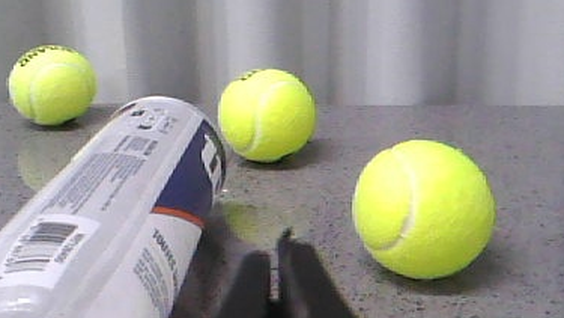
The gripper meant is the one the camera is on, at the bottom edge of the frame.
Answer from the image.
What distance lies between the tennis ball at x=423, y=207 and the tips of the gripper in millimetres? Roughly 226 mm
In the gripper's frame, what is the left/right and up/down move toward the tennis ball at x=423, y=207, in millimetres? Right 66 mm, then down 90 mm
